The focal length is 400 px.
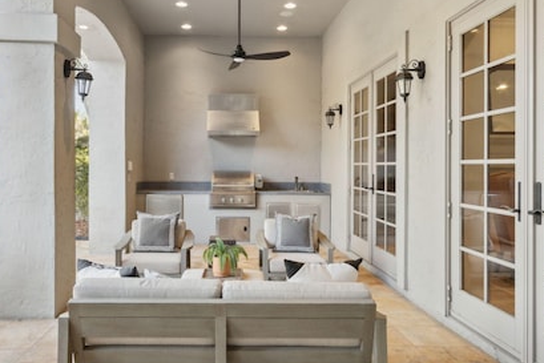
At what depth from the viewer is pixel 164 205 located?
6554 mm

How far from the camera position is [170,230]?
435 centimetres

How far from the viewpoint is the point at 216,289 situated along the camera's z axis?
198 cm

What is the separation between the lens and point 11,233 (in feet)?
10.1

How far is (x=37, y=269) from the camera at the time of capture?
10.3ft

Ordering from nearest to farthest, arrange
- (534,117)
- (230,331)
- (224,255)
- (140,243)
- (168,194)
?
(230,331) → (534,117) → (224,255) → (140,243) → (168,194)

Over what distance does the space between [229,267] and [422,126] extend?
2.14m

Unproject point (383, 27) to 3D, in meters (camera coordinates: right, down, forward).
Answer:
(1.22, -1.73, 4.67)

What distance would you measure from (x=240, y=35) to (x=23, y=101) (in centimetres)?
456

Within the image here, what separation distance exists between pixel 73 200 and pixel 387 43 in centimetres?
367

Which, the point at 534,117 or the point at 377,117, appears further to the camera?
the point at 377,117

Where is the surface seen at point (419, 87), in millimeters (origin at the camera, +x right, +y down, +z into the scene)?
(1325, -866, 3868)

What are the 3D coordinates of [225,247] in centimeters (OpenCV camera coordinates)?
(-41, 56, 335)

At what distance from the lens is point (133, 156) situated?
6219mm

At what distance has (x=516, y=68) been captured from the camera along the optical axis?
2.67m

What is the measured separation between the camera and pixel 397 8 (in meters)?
4.32

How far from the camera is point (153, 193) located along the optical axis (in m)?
6.53

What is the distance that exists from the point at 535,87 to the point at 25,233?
12.3 ft

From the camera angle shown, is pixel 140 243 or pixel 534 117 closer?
pixel 534 117

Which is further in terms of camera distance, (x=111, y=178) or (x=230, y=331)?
(x=111, y=178)

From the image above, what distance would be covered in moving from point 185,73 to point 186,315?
19.5ft

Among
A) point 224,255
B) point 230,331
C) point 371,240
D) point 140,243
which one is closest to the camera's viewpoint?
point 230,331

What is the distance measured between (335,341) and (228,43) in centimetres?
624
